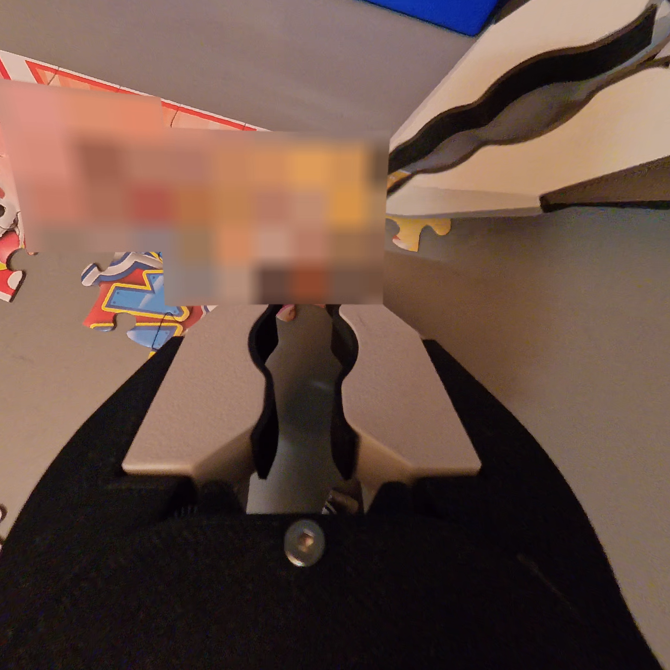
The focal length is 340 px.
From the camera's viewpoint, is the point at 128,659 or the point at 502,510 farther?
the point at 502,510

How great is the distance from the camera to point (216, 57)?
0.535ft

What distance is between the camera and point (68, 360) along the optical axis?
139 mm

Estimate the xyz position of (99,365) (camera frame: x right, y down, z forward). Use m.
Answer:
(-0.100, 0.012, 0.140)

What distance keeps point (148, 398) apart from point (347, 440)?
45 millimetres

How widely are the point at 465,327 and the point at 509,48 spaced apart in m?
0.102

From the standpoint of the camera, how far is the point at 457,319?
15.9 cm

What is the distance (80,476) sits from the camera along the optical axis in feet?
0.201

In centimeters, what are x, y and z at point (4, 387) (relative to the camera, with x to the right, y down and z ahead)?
(-13.7, 2.1, 13.5)

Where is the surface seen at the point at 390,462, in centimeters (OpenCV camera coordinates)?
(1.0, 2.4, 6.9)

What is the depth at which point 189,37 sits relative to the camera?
163 millimetres

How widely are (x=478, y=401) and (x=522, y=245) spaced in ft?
0.386

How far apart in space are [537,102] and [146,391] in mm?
172

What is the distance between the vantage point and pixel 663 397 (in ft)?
0.537

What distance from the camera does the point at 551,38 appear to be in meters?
0.102

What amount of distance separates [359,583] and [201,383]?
0.169ft

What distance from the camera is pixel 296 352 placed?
15.0 cm

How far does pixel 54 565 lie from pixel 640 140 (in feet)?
0.513

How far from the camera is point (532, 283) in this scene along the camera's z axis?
165mm
